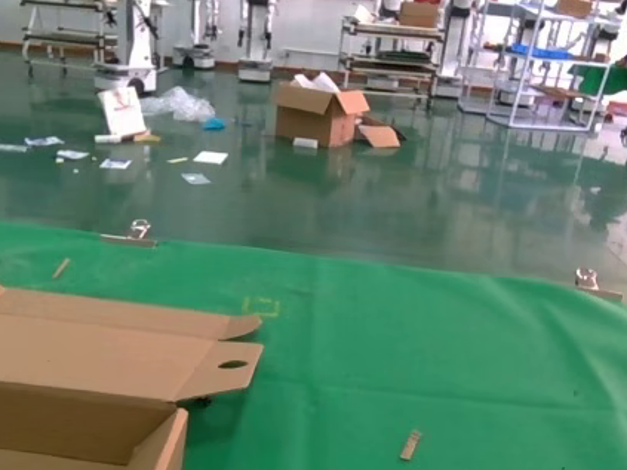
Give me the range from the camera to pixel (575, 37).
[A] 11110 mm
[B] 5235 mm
[B]
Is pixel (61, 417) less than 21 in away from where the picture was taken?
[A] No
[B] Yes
[B]
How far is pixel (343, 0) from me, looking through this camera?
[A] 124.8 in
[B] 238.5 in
[B]
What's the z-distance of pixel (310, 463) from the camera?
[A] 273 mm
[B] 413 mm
[B]
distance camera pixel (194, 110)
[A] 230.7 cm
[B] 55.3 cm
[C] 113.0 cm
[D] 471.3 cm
[D]
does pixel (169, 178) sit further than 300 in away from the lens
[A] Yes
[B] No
[B]
